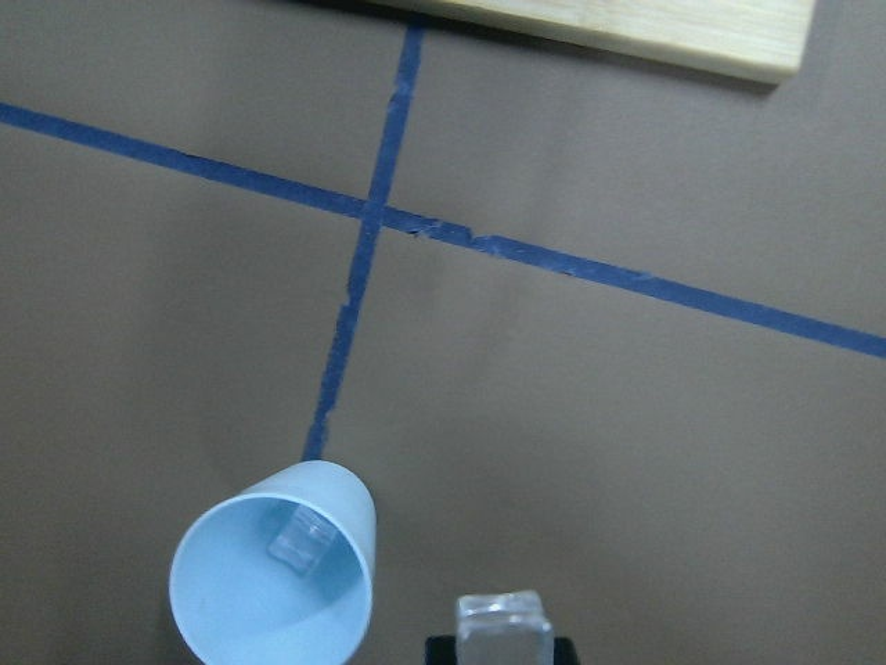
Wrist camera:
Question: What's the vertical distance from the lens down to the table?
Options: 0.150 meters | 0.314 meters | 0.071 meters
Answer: 0.314 meters

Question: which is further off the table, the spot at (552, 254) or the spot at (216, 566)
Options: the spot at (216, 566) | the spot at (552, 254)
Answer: the spot at (216, 566)

